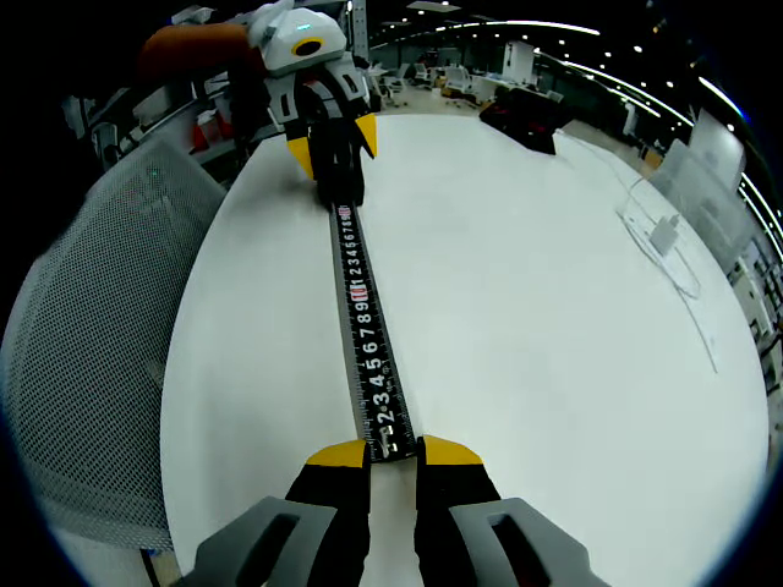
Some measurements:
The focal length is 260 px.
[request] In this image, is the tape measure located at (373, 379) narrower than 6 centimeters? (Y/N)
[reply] Y.
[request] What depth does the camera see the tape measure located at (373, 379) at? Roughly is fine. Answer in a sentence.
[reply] The range from the camera to the tape measure located at (373, 379) is 14 centimeters.
